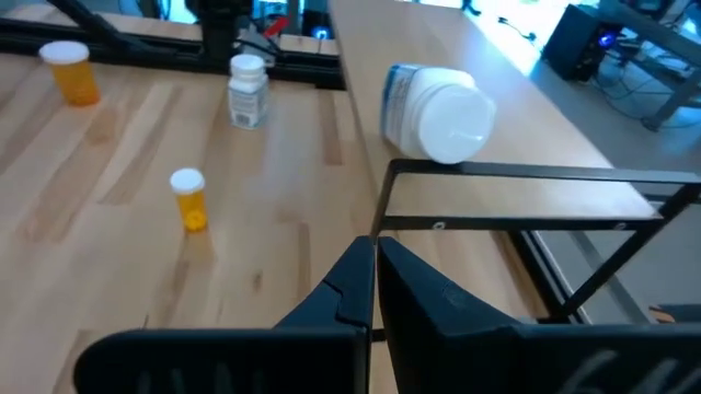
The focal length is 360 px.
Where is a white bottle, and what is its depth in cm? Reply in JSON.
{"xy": [246, 82], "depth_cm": 42.7}
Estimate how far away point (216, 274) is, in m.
0.316
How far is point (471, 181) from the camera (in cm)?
23.2
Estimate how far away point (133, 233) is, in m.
0.330
